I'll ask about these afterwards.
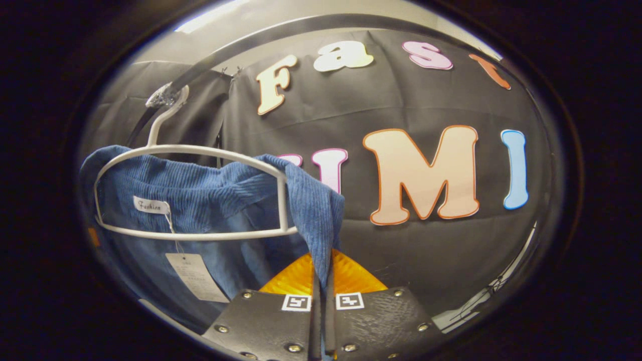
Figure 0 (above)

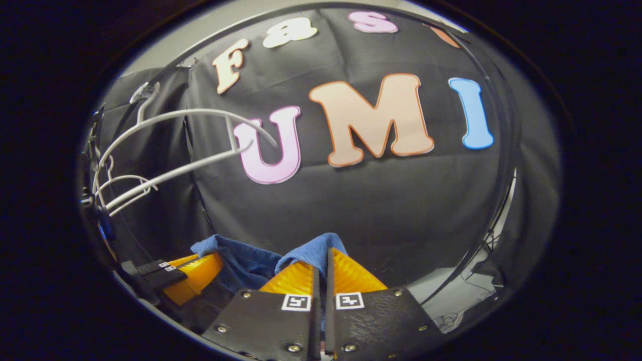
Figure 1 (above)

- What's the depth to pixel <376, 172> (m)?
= 0.475
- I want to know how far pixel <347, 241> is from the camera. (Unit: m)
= 0.549
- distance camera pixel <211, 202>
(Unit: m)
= 0.682
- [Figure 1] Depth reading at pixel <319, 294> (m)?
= 0.071
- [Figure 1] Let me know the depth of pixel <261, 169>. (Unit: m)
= 0.575
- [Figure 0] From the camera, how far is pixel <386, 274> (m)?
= 0.395
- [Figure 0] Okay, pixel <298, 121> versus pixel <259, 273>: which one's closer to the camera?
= pixel <259, 273>
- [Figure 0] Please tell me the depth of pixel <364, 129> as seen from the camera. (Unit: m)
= 0.452
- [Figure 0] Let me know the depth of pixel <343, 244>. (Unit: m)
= 0.459
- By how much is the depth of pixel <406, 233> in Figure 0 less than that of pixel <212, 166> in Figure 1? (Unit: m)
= 0.243
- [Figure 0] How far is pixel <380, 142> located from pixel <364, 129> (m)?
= 0.078
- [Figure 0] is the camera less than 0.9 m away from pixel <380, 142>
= Yes
